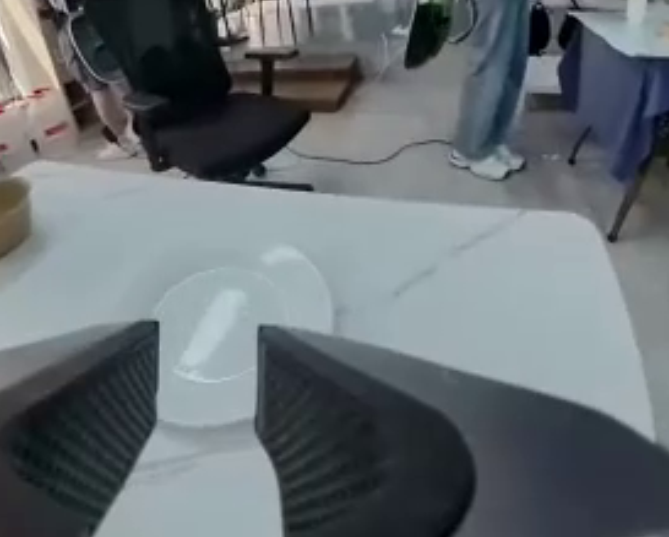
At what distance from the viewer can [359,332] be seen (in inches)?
9.77

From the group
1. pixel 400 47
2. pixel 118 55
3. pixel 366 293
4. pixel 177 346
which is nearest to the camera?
pixel 177 346

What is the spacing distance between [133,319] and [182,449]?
0.344 feet

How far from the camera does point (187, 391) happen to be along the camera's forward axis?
215mm

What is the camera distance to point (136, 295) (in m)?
0.266

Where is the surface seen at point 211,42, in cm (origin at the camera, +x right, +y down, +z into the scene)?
(-44.6, -87.2, 120.6)

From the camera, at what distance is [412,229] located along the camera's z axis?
0.313 meters

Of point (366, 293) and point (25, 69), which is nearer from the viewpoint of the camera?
point (366, 293)

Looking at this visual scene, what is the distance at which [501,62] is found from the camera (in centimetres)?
126.4

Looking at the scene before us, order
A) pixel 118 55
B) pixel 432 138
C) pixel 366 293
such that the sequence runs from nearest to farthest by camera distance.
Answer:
pixel 366 293 → pixel 118 55 → pixel 432 138

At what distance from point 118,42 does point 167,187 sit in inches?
40.53

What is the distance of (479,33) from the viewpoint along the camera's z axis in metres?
1.197

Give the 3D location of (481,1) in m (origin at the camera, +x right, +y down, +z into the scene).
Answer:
(0.579, -0.863, 1.097)

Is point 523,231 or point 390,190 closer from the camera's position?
point 523,231

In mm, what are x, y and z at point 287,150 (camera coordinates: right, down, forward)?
(-236, -631, 1954)

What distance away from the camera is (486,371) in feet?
0.743

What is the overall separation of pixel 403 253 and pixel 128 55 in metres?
1.239

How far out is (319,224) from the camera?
323mm

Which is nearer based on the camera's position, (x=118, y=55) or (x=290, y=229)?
(x=290, y=229)

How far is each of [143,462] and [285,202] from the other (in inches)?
9.49

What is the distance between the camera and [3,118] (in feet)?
5.362

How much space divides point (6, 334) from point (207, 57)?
1339mm

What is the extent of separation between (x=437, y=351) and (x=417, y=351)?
0.011m
